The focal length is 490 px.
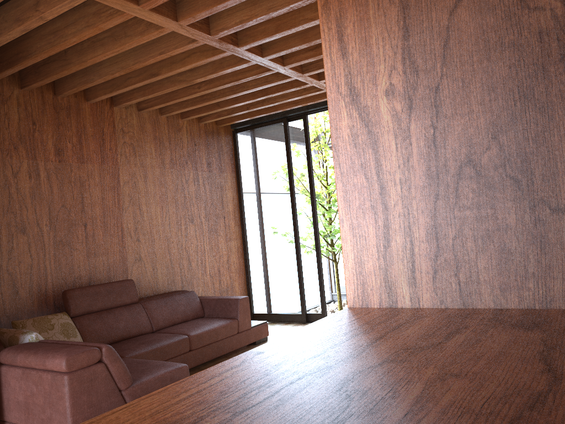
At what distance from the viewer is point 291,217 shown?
17.8ft

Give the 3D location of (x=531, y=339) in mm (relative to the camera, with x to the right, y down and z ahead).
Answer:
(260, 134, 528)

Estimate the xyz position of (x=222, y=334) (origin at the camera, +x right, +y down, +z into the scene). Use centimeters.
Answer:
(-58, 101, 415)

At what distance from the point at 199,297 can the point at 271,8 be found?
2.85 meters

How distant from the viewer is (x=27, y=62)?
10.5 feet

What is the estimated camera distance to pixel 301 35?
132 inches

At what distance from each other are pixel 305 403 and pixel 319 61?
3.77m

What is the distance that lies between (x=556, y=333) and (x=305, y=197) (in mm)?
4841

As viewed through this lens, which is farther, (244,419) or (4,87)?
(4,87)

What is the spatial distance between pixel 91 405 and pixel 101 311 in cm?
151

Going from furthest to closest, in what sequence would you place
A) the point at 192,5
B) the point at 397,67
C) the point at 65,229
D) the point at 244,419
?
the point at 65,229 > the point at 192,5 > the point at 397,67 > the point at 244,419

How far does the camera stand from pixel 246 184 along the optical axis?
5.74 m

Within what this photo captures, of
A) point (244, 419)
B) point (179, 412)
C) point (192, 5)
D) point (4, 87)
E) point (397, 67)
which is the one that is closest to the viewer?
point (244, 419)

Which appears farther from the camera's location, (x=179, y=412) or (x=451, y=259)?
(x=451, y=259)

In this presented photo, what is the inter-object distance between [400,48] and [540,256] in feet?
1.24

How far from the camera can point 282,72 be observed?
388 centimetres

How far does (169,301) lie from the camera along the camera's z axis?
4.33 meters

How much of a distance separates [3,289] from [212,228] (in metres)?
2.27

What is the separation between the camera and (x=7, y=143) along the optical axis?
358 centimetres

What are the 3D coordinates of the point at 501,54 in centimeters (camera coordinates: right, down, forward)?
(30, -23, 69)

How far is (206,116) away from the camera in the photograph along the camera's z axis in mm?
5302

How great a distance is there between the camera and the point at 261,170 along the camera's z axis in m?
5.62

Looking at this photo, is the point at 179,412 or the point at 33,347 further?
the point at 33,347
